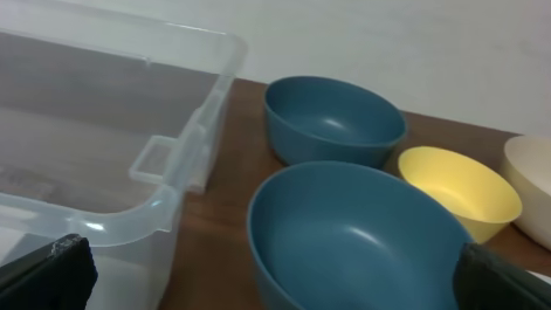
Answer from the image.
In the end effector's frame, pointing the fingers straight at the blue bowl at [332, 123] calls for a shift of 8.3 cm to the right and 12.7 cm down.
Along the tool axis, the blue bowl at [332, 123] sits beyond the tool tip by 39.4 cm.
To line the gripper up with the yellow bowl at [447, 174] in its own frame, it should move 20.1 cm to the right and 15.0 cm down.
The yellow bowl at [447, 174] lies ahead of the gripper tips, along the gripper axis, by 30.0 cm.
